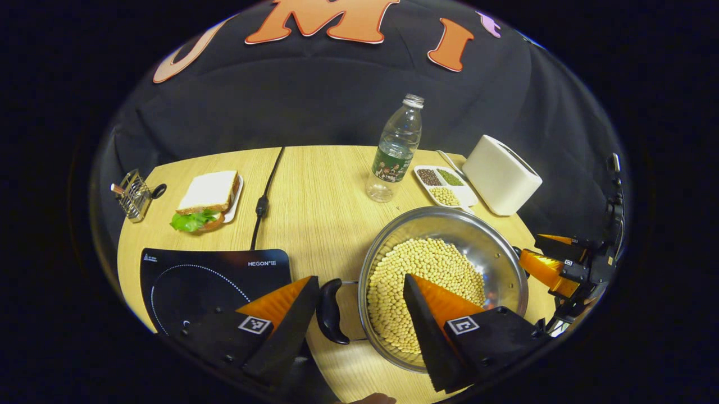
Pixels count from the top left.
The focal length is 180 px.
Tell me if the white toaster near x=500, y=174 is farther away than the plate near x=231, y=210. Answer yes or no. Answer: Yes.
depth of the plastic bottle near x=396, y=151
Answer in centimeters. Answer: 27.1 cm.
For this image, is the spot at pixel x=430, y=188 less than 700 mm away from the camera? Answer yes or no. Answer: Yes.
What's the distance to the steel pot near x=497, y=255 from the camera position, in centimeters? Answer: 22.6 cm.
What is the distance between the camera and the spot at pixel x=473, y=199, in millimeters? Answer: 393 mm.
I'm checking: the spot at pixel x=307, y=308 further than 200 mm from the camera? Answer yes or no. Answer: No.
